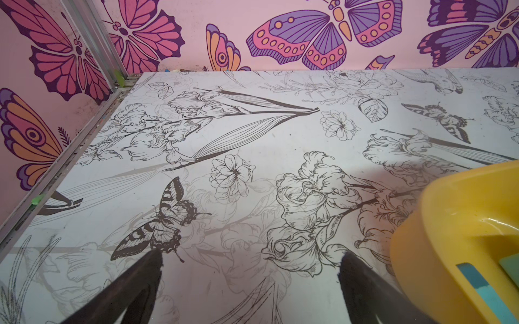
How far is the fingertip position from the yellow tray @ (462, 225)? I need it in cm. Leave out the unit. 21.1
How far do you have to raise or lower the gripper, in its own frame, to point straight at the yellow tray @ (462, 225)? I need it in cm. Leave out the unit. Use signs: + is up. -4.1
